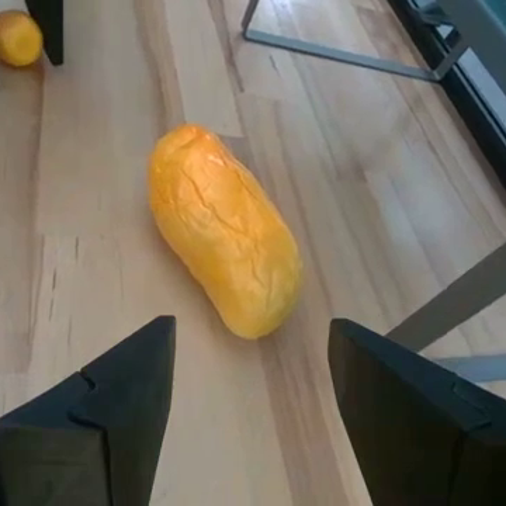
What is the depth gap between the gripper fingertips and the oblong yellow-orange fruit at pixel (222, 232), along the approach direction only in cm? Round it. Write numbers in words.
Eleven centimetres.
